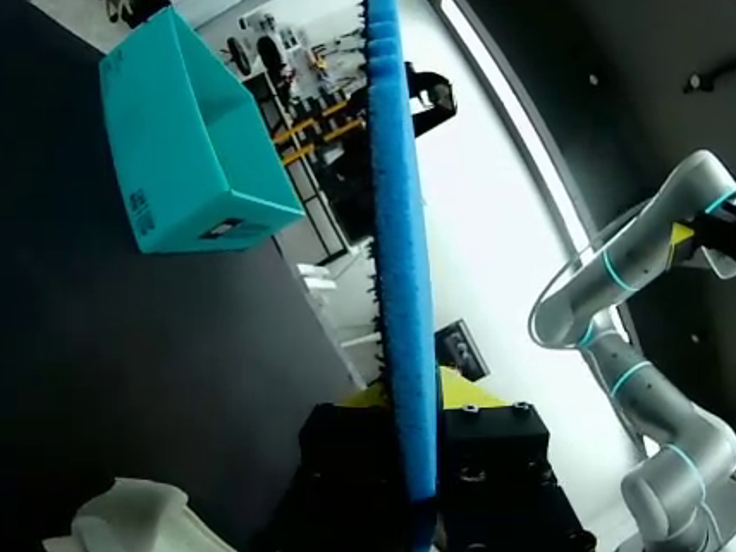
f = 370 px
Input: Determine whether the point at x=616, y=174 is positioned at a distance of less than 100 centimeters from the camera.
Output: No.
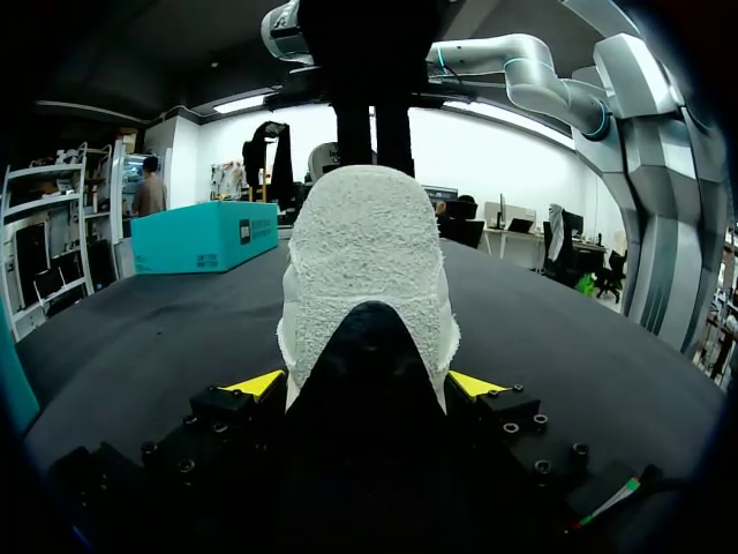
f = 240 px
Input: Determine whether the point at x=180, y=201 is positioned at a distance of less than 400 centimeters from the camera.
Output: Yes.
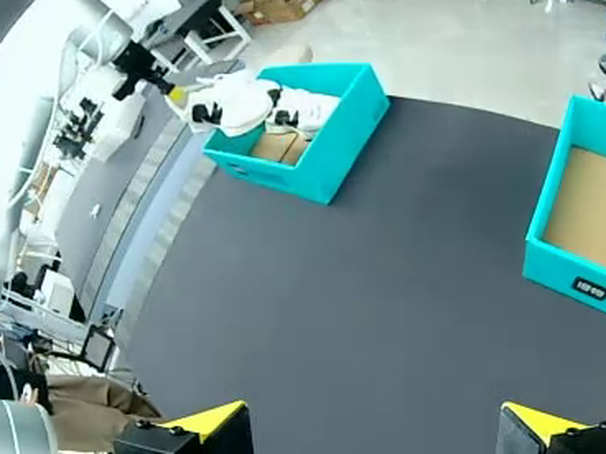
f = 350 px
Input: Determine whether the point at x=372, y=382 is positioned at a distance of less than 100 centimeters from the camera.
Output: Yes.
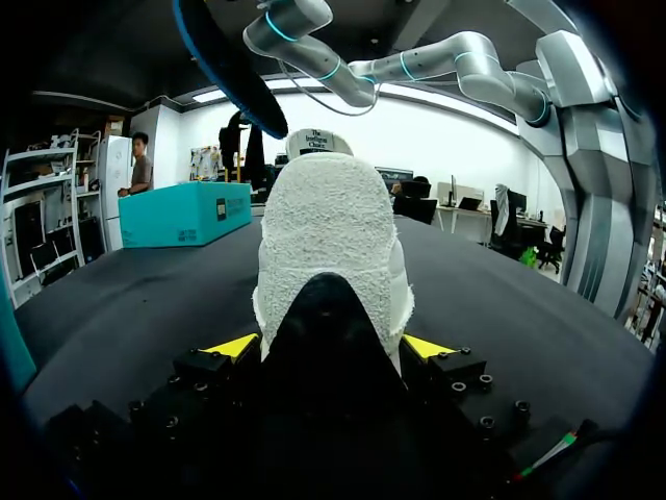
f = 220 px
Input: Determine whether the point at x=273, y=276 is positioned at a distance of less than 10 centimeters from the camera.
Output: Yes.
